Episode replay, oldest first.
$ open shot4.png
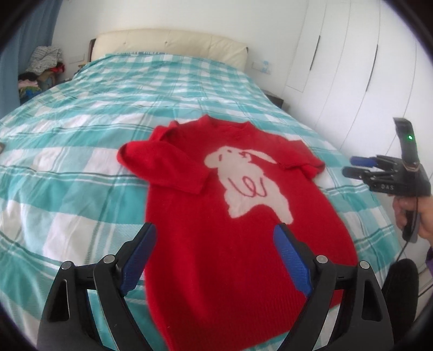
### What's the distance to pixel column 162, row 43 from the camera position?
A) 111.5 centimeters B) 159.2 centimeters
A)

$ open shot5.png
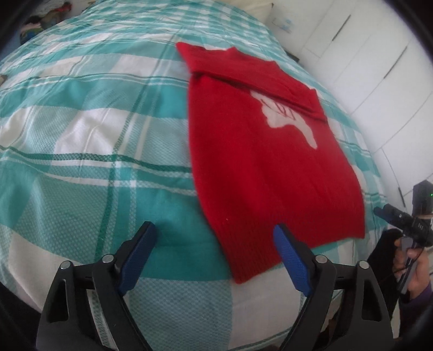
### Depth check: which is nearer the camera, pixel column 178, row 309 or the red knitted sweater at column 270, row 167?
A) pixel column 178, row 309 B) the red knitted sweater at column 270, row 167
A)

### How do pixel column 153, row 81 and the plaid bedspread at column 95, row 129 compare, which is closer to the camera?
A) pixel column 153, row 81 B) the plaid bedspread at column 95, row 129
B)

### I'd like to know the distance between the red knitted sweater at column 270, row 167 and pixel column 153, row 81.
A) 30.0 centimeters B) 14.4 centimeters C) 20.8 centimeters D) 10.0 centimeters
C)

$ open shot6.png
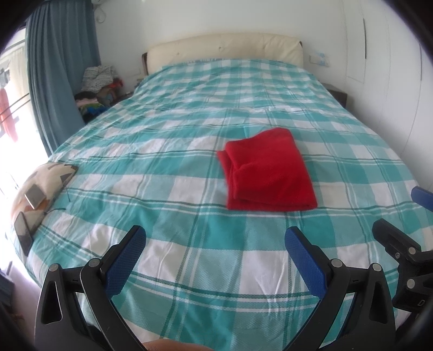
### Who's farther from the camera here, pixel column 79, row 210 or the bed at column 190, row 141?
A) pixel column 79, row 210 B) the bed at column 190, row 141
B)

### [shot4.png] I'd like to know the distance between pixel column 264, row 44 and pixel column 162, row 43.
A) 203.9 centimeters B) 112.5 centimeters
B)

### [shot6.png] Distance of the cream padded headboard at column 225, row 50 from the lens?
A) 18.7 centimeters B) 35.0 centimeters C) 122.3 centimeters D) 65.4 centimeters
C)

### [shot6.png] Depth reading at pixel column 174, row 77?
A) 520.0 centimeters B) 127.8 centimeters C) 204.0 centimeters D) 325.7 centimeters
B)

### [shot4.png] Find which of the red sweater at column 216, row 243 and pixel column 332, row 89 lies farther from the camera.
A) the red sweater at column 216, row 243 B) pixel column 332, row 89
B)

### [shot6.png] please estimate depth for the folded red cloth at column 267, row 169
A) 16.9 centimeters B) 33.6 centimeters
B)

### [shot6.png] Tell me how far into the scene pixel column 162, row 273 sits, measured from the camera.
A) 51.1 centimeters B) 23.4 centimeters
B)

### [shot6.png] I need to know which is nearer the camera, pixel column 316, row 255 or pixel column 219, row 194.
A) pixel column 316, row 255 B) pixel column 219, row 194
A)

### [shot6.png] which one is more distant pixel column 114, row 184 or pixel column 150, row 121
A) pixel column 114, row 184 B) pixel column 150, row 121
B)

